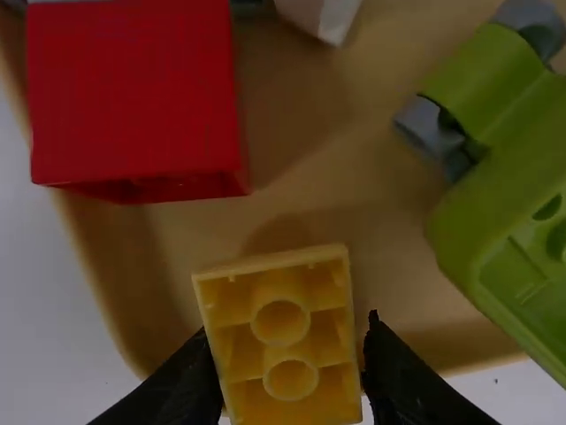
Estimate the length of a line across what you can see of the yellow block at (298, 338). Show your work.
Real span ≈ 3.2 cm
Opposite edges: (211, 349), (354, 332)
Span in pixels = √((354 - 211)² + (349 - 332)²) = 144 px
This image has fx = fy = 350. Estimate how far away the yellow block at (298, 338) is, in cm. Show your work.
Distance from the camera = focal length · real span / span in pixels = 350 · 3.2 / 144 = 7.8 cm
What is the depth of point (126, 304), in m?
0.09
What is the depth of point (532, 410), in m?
0.13
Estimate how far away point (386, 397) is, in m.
0.08
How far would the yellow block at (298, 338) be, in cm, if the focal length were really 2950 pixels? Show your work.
Distance from the camera = focal length · real span / span in pixels = 2950 · 3.2 / 144 = 65.6 cm
